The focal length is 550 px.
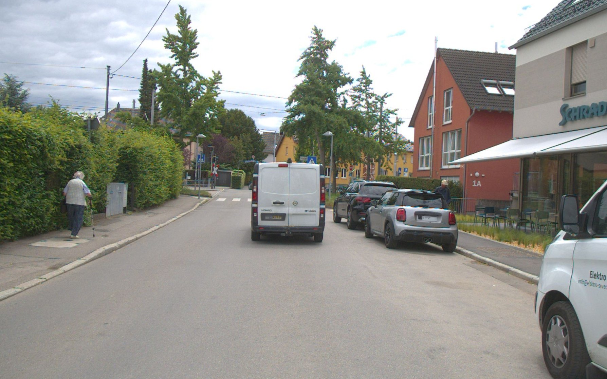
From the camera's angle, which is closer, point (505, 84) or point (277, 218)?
point (277, 218)

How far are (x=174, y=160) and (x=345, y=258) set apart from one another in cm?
2060

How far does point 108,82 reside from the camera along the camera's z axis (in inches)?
1547

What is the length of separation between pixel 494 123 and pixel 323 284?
26.4m

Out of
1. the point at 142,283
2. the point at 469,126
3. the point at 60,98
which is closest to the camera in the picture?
the point at 142,283

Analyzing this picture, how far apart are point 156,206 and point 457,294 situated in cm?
2053

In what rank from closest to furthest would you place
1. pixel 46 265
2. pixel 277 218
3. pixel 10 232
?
pixel 46 265
pixel 10 232
pixel 277 218

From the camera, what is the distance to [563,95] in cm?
1915

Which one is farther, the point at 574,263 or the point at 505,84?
the point at 505,84

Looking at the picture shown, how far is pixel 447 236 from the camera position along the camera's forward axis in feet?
43.4

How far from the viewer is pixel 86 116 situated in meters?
16.2

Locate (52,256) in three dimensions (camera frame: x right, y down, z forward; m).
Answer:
(-4.77, 1.22, 10.42)

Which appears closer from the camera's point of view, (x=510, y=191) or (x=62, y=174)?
(x=62, y=174)

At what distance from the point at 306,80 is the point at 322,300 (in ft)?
93.0

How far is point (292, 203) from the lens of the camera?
13061 mm

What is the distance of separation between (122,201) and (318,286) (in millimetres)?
13715

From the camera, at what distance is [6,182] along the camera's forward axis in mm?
10643

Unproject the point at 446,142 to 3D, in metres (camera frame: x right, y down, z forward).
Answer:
(9.36, -2.95, 35.74)

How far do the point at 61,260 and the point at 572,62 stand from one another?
17.4m

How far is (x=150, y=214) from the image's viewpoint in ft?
70.4

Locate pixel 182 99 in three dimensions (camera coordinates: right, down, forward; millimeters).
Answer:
(-9192, -6493, 41581)

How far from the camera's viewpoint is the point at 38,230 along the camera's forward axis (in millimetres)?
12531

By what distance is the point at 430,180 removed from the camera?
105 feet
